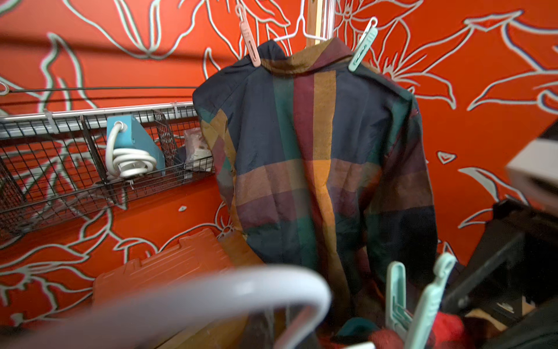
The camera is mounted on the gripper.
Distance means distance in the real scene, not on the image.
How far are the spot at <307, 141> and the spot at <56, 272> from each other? 22.6 inches
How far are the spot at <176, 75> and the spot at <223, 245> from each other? 18.1 inches
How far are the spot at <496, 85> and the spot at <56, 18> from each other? 34.7 inches
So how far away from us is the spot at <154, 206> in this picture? 19.8 inches
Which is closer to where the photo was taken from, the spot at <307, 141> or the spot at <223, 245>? the spot at <307, 141>
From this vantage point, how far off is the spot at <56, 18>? 12.4 inches
